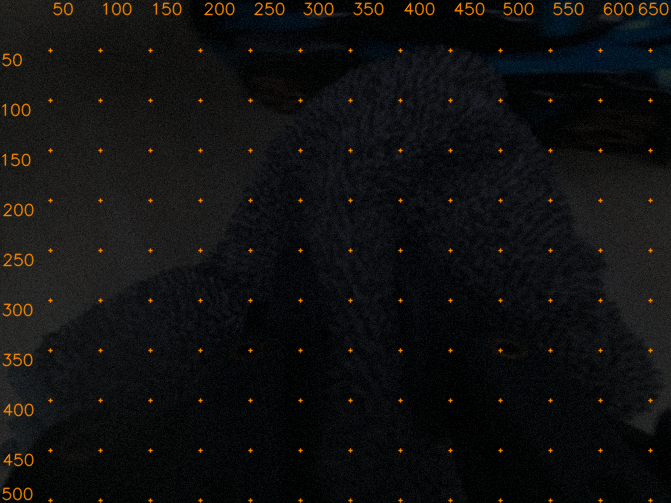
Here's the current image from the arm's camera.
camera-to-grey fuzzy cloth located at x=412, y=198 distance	9.2 cm
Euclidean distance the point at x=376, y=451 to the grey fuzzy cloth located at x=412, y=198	4.8 cm
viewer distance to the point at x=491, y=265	8.5 cm
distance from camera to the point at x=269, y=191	9.9 cm
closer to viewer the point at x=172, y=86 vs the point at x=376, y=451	the point at x=376, y=451
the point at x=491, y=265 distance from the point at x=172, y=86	13.4 cm
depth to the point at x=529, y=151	9.1 cm
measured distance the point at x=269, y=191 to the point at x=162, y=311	3.3 cm
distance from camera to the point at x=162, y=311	8.8 cm
